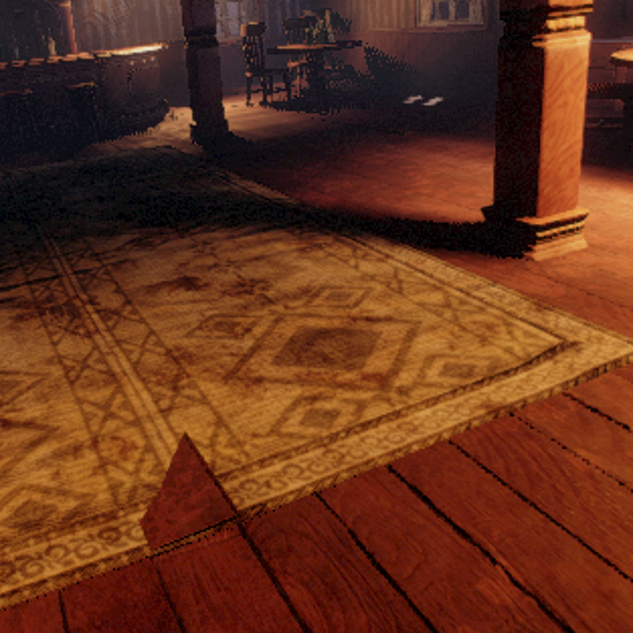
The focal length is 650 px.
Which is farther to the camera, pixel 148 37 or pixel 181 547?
pixel 148 37

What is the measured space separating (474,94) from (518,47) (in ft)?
20.4

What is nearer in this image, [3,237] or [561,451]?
[561,451]

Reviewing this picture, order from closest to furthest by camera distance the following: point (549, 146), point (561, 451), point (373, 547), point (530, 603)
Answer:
point (530, 603)
point (373, 547)
point (561, 451)
point (549, 146)

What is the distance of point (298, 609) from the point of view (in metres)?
1.64

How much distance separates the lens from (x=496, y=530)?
6.18 feet

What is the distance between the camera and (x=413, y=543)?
1.84 metres

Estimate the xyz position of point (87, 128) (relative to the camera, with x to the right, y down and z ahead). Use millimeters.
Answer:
(-2883, -2378, 7559)

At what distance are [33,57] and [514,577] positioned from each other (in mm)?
10612

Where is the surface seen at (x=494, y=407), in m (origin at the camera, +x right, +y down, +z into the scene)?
(0.55, 0.27, 2.34)

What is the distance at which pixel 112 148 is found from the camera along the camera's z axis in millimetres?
6991

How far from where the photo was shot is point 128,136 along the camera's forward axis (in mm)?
7680

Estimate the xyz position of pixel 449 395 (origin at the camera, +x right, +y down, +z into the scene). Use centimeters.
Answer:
(43, 24, 240)

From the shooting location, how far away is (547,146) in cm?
333

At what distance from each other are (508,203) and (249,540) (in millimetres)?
2431

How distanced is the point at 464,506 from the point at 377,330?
3.23 ft

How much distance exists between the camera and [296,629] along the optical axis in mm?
1594

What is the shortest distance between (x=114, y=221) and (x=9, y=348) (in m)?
1.79

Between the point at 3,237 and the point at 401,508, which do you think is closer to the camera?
the point at 401,508

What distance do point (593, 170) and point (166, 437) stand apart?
4.10 metres

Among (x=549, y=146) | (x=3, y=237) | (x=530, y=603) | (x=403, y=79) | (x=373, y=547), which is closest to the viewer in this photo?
(x=530, y=603)

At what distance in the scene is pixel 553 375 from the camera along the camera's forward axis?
2.52 m

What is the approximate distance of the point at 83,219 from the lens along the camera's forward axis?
4354 millimetres
